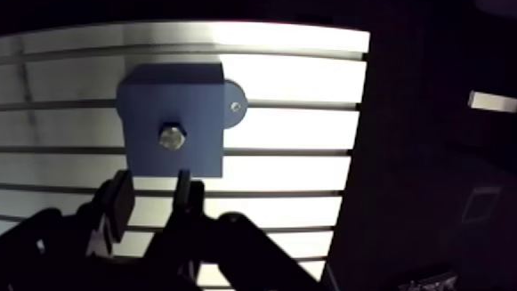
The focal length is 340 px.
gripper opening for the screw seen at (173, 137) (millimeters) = 18
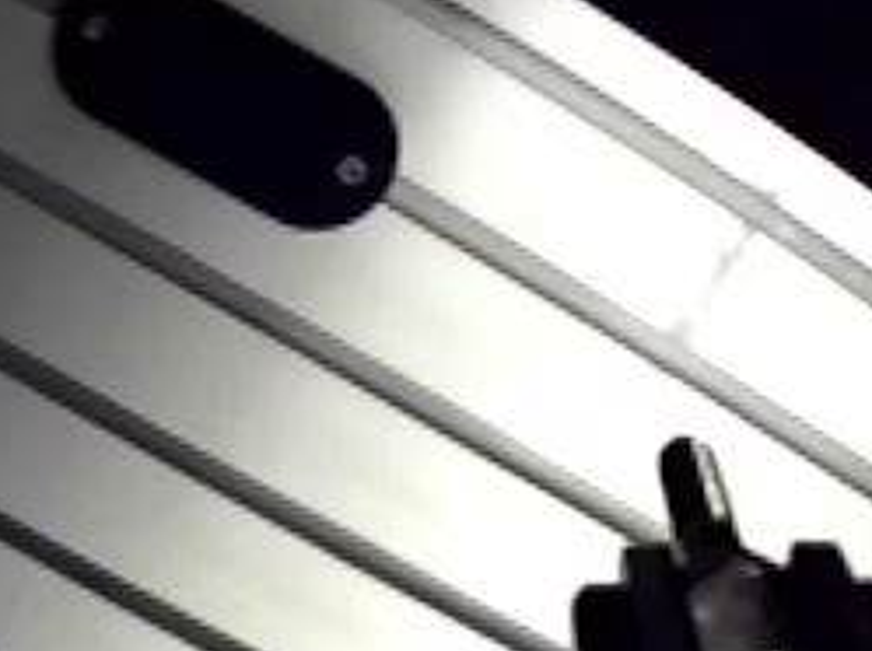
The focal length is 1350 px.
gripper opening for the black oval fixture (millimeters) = 43
